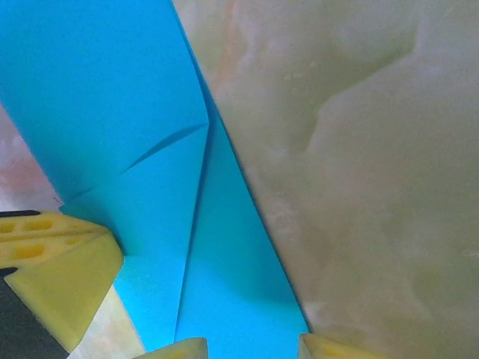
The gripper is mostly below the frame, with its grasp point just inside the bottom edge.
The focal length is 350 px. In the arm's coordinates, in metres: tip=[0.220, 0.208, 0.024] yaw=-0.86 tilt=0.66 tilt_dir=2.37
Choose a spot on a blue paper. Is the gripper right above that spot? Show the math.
Blue paper: pixel (99, 84)
Going straight down, the gripper lands at: (279, 323)
Offset right in the image ~ -0.065 m
Offset up in the image ~ 0.063 m
Image right, in the arm's axes = (cos(yaw), sin(yaw)) = (cos(-0.86), sin(-0.86)) = (0.652, -0.758)
Image up, in the arm's axes = (-sin(yaw), cos(yaw)) = (0.758, 0.652)
Move = offset right * image right + offset up * image up = -0.065 * (0.652, -0.758) + 0.063 * (0.758, 0.652) = (0.005, 0.090) m
Goal = tip + move = (0.220, 0.208) + (0.005, 0.090) = (0.225, 0.298) m
Length of the move = sqrt(0.005**2 + 0.090**2) = 0.090 m
Lined up (within 0.02 m)? 0.090 >= 0.02, so no
